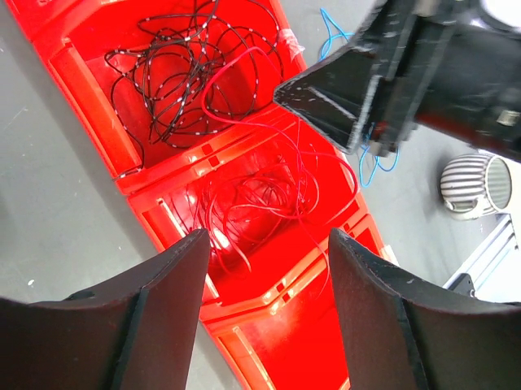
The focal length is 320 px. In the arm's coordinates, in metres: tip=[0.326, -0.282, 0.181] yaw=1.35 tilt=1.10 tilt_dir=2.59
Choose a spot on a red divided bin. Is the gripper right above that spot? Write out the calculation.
Red divided bin: at (73, 34)
Where the gripper would land: (171, 237)
Error right in the picture ≈ -0.087 m
Error up in the picture ≈ 0.134 m
Picture right, in the arm's axes = (cos(yaw), sin(yaw)) = (cos(1.35), sin(1.35)) = (0.219, 0.976)
Picture up, in the arm's axes = (-sin(yaw), cos(yaw)) = (-0.976, 0.219)
Move = error right × picture right + error up × picture up = -0.087 × (0.219, 0.976) + 0.134 × (-0.976, 0.219) = (-0.150, -0.056) m
Goal = tip + move = (0.326, -0.282) + (-0.150, -0.056) = (0.176, -0.338) m
Length of the move = √((-0.150)² + (-0.056)²) = 0.160 m
Lined up (within 0.02 m)? 0.160 ≥ 0.02, so no
